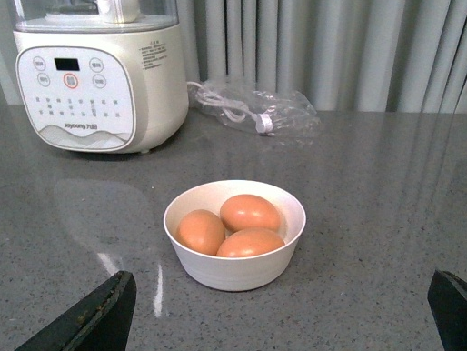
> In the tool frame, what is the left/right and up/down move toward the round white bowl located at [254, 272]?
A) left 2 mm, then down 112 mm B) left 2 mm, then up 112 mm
A) left 2 mm, then down 112 mm
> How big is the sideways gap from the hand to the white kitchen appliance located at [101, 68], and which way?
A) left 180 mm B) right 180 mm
A) left 180 mm
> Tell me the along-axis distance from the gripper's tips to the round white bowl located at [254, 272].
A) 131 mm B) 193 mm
A) 131 mm
